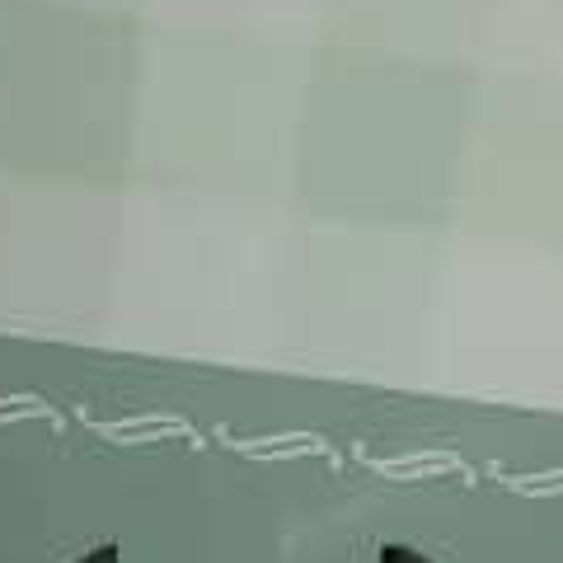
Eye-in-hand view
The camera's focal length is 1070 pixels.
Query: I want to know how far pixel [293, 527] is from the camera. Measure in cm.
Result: Around 28.9cm.
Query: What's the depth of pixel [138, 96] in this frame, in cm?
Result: Around 26.9cm.
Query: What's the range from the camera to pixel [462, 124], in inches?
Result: Around 10.8in.
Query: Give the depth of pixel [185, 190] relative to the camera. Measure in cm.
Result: Around 27.4cm.
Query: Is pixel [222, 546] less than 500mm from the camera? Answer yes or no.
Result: Yes.
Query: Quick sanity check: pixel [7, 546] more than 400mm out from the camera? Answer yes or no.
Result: No.
